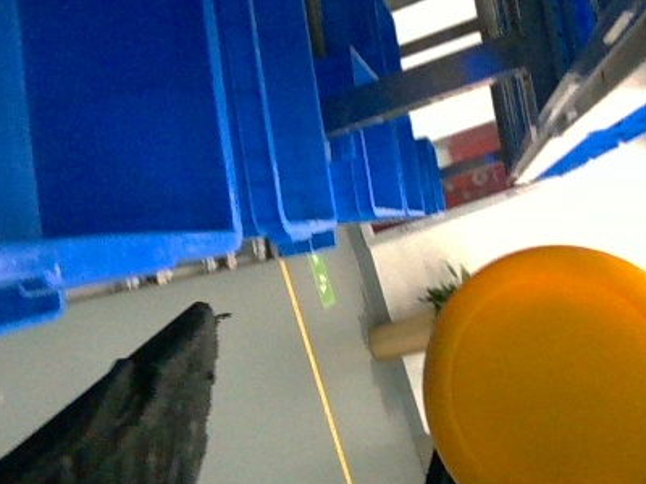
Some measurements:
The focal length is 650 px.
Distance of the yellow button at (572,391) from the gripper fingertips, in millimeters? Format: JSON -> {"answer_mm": 24}
